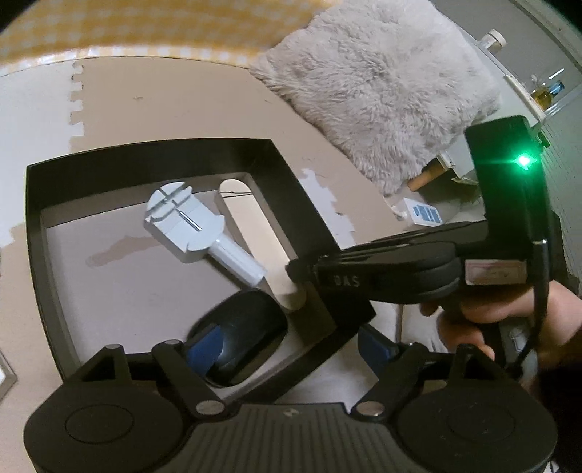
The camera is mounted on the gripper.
Need to know the nearer one: the point at <357, 145> or the point at <242, 132>. -> point at <242, 132>
Need the farther of the point at <248, 171> and the point at <96, 168> from the camera. -> point at <248, 171>
For this image, is the camera closer to the point at <437, 406> or not, when compared with the point at <181, 107>? -> Yes
How far from the camera would you say the point at <478, 385> is (centimeters)? Number only. -> 6.0
How much distance lies between the point at <181, 107> and the point at <242, 132>, point to point (centimeters)? Number only. -> 8.8
Q: distance between the point at <478, 385> and the point at <357, 145> (centimeters)? Number only. -> 43.2
